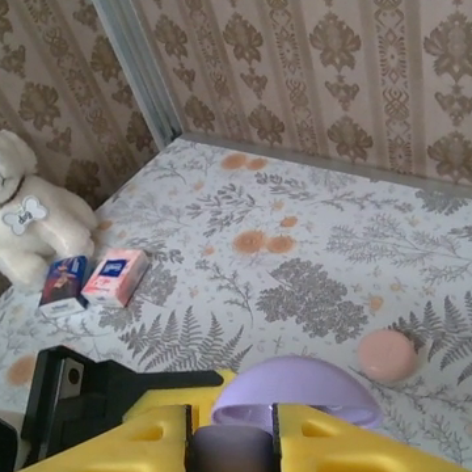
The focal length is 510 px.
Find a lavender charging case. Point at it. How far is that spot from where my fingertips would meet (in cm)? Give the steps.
Where the fingertips would meet: pixel (231, 431), depth ≈ 9.3 cm
Lavender charging case: pixel (314, 382), depth ≈ 13.6 cm
Ahead = object depth - fingertip depth = 13.6 - 9.3 = 4.3 cm
Right of the fingertips ≈ 2.2 cm
Down from the fingertips ≈ 0.3 cm
Straight-line distance = √(ahead² + right² + down²) = √(4.3² + 2.2² + 0.3²) = 4.8 cm
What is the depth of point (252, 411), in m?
0.137
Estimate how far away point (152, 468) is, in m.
0.069
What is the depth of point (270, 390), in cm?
13.5
